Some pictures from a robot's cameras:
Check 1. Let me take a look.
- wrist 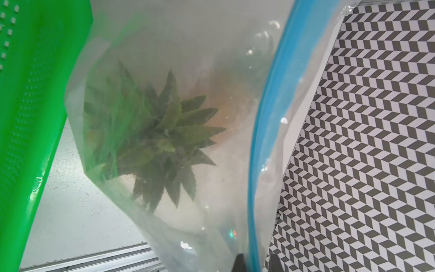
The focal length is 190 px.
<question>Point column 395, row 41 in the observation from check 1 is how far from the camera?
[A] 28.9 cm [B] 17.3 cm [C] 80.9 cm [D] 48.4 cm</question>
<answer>[D]</answer>
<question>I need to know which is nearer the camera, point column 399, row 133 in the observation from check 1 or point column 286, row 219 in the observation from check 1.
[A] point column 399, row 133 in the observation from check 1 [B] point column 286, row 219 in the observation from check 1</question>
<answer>[A]</answer>
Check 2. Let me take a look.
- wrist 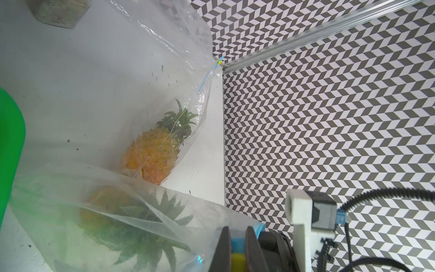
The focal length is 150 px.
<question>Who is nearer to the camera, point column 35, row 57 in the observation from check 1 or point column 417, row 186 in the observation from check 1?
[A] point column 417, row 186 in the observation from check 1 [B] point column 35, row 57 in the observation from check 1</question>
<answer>[B]</answer>
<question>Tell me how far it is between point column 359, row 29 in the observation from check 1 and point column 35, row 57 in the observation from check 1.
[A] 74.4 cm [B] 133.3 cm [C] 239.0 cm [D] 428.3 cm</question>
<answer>[A]</answer>
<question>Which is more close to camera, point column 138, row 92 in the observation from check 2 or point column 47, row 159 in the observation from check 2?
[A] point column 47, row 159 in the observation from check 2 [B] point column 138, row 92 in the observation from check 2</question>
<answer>[A]</answer>
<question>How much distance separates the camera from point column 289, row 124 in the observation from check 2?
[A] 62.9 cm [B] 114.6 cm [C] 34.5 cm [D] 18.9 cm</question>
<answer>[A]</answer>
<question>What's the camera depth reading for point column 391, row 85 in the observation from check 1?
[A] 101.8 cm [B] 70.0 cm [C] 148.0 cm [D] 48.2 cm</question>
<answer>[D]</answer>
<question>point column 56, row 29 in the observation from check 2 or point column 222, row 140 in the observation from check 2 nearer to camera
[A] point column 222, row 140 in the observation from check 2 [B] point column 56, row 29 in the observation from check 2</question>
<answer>[B]</answer>
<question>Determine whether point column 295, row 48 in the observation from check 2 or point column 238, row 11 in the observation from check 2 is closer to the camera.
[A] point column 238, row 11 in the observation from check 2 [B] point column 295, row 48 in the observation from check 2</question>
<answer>[A]</answer>
